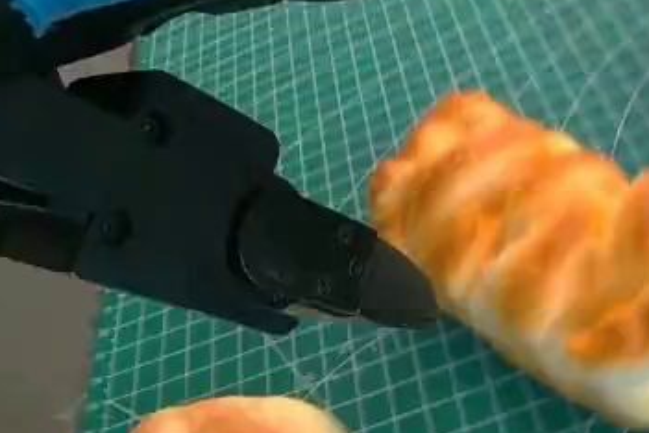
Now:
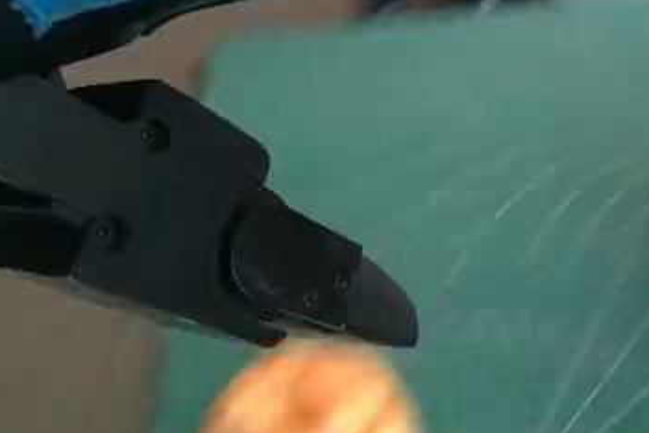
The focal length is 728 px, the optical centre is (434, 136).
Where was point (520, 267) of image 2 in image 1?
hidden
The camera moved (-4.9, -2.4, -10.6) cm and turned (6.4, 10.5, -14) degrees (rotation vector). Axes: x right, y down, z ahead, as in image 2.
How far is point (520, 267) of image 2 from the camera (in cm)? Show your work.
In image 1: hidden, so can't triangulate
Depth by eye ~ 35.9 cm
